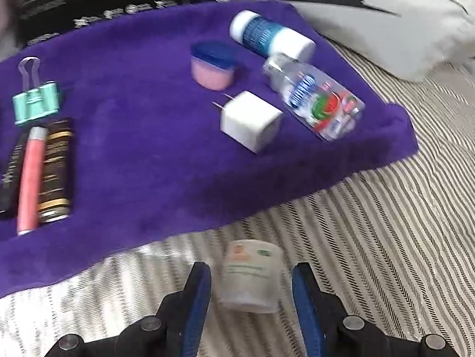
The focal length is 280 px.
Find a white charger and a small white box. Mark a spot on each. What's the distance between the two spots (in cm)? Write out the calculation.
White charger: at (251, 120), depth ~ 16.6 cm
Small white box: at (251, 281), depth ~ 12.2 cm
Offset across the image ~ 8.5 cm
Depth offset = 16.6 - 12.2 = 4.4 cm
Straight-line distance = sqrt(offset across the image**2 + depth offset**2) = sqrt(8.5**2 + 4.4**2) = 9.6 cm
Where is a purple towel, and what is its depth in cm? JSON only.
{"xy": [147, 156], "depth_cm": 17.2}
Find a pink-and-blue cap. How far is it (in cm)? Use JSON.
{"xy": [211, 66], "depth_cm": 18.7}
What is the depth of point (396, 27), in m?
0.220
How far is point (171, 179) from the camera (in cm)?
16.7
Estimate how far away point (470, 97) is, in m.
0.309
